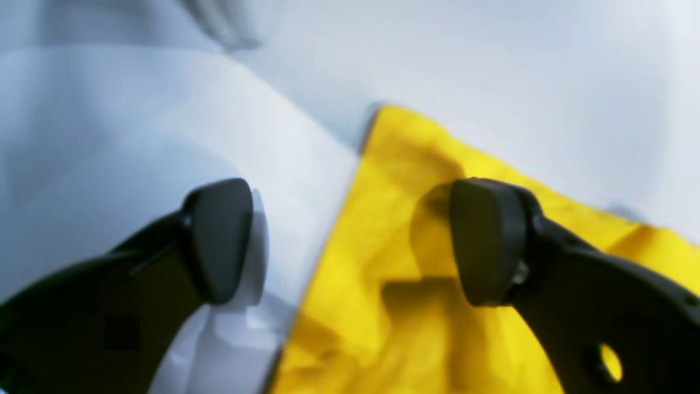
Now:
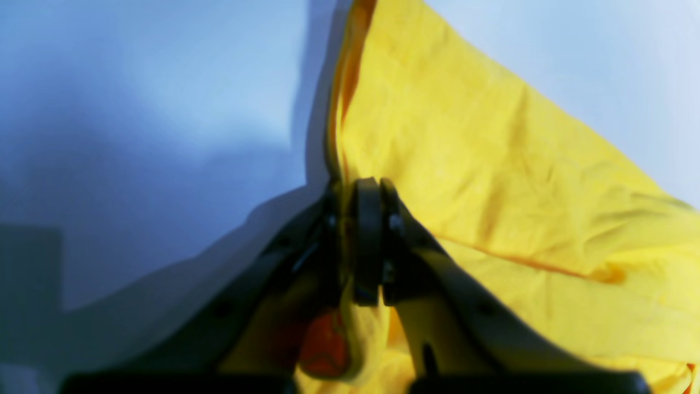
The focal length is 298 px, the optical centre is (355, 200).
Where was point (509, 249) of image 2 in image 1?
out of view
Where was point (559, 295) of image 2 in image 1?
out of view
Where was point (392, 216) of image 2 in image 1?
moved
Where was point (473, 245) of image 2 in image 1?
out of view
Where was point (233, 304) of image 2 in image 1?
on the gripper
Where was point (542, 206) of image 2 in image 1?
out of view
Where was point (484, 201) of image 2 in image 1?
out of view
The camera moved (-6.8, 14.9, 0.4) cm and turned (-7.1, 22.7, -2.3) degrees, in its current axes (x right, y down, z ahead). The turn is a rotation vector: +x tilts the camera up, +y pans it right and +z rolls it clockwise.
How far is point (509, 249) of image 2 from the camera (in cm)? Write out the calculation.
Same point in image 1: out of view, so can't triangulate
Estimated depth ~ 14.4 cm
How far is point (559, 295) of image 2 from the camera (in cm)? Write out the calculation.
Same point in image 1: out of view, so can't triangulate
Estimated depth ~ 15.2 cm
